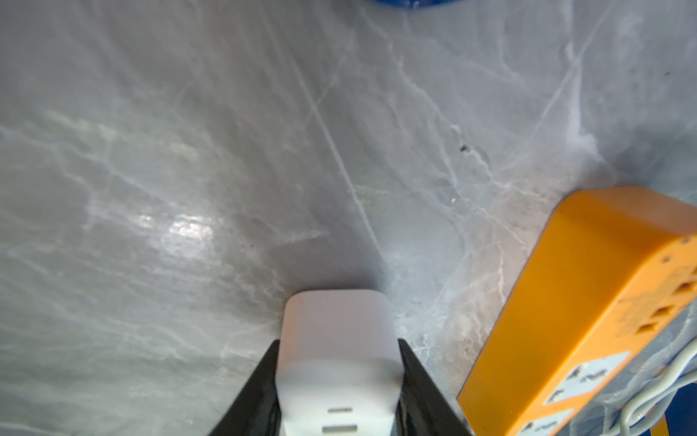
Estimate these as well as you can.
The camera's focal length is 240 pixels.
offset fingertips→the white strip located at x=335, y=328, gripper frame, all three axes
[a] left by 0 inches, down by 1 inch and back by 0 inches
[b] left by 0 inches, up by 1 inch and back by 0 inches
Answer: [b]
